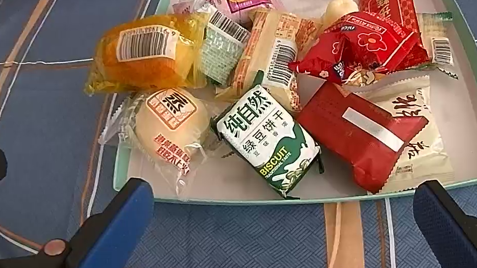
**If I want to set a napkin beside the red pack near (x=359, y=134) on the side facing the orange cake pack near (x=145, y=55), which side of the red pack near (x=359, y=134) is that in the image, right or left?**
left

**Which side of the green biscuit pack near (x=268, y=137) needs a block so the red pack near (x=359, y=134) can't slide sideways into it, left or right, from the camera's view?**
right

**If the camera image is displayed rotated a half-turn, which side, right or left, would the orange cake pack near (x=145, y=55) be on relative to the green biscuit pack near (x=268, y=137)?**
right

